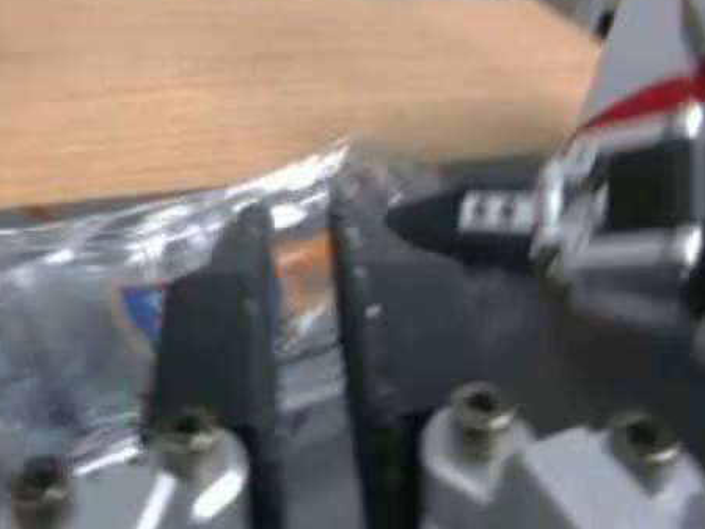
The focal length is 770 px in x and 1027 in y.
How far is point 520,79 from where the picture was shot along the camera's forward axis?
2.175 ft

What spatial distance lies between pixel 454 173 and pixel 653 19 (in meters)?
0.13

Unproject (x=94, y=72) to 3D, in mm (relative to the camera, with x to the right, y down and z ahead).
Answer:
(-159, -89, 450)

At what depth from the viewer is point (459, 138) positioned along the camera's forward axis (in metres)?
0.54

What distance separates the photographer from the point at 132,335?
0.30m

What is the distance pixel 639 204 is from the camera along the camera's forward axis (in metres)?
0.27

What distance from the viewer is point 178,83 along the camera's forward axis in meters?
0.47

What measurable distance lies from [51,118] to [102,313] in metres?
0.14

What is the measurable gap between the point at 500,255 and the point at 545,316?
11.3 centimetres

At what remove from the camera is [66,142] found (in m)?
0.39

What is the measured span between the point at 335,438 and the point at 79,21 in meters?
0.32

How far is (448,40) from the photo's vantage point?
2.239 feet

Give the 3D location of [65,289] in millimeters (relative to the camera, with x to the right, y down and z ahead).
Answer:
(-121, 8, 308)

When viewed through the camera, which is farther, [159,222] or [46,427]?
[159,222]

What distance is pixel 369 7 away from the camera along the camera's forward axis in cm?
68.7

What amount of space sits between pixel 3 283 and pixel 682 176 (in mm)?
251

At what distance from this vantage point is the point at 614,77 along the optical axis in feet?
1.43

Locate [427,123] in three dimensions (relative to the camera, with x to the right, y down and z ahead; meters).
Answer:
(0.049, -0.074, 0.537)

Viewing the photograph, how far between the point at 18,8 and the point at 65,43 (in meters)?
0.05
